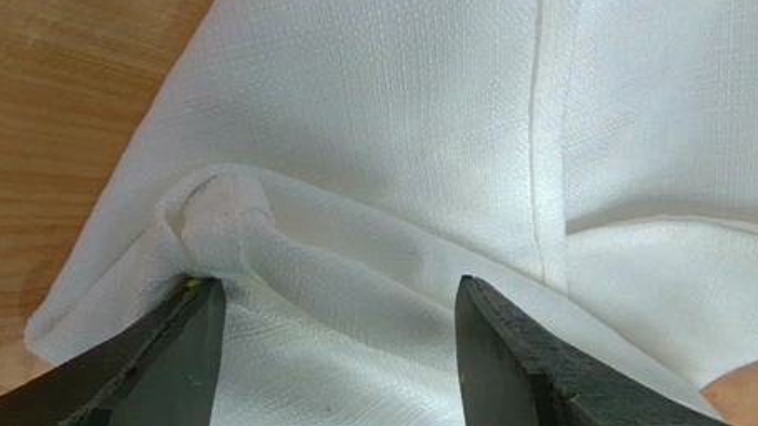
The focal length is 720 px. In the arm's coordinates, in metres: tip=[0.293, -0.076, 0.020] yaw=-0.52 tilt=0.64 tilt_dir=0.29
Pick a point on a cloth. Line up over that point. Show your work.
Cloth: pixel (575, 72)
Going straight down, the gripper lands at: (327, 280)
Gap right in the picture ≈ 0.072 m
Gap up in the picture ≈ 0.035 m
Picture right, in the arm's axes = (cos(yaw), sin(yaw)) = (cos(-0.52), sin(-0.52)) = (0.868, -0.497)
Picture up, in the arm's axes = (-sin(yaw), cos(yaw)) = (0.497, 0.868)
Move = gap right × picture right + gap up × picture up = 0.072 × (0.868, -0.497) + 0.035 × (0.497, 0.868) = (0.080, -0.005) m
Target = tip + move = (0.293, -0.076) + (0.080, -0.005) = (0.373, -0.081) m
Length of the move = √(0.080² + (-0.005)²) = 0.080 m
Lined up to begin with (within 0.02 m)? 0.080 ≥ 0.02, so no
